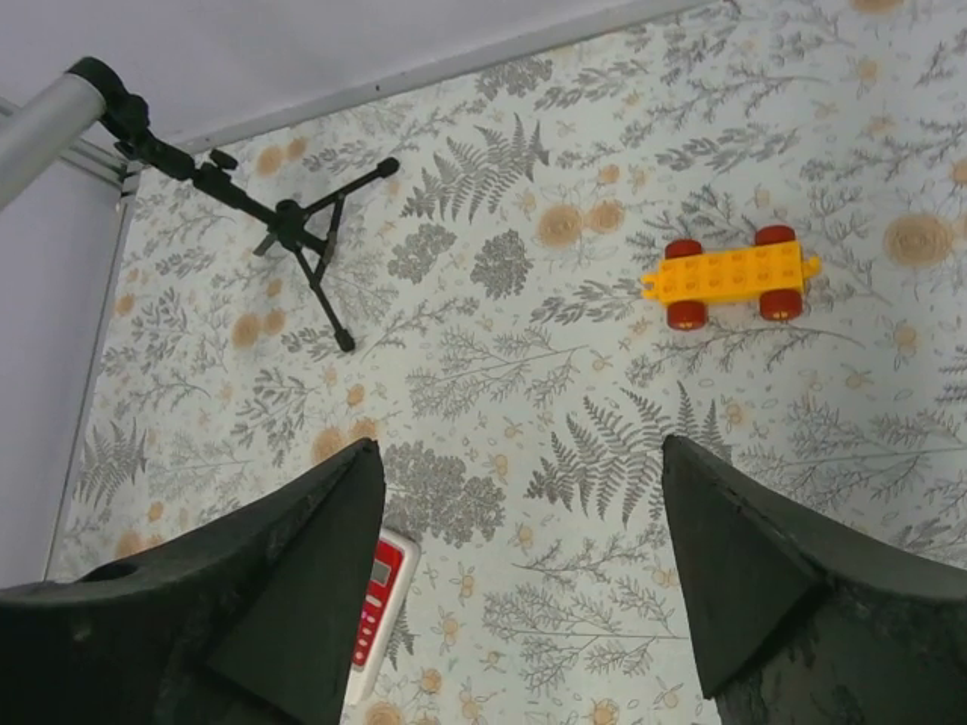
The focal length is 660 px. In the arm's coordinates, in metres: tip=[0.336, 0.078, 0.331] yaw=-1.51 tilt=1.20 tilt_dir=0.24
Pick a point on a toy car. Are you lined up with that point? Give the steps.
Toy car: pixel (762, 272)
Going straight down, the gripper lands at: (743, 521)
Offset right in the picture ≈ 0.032 m
Offset up in the picture ≈ 0.160 m
Picture right, in the arm's axes = (cos(yaw), sin(yaw)) = (cos(-1.51), sin(-1.51)) = (0.061, -0.998)
Picture up, in the arm's axes = (-sin(yaw), cos(yaw)) = (0.998, 0.061)
Move = offset right * picture right + offset up * picture up = 0.032 * (0.061, -0.998) + 0.160 * (0.998, 0.061) = (0.162, -0.022) m
Goal = tip + move = (0.336, 0.078) + (0.162, -0.022) = (0.498, 0.056) m
Distance to move = sqrt(0.162^2 + (-0.022)^2) = 0.163 m
Lined up (within 0.02 m)? 0.163 >= 0.02, so no
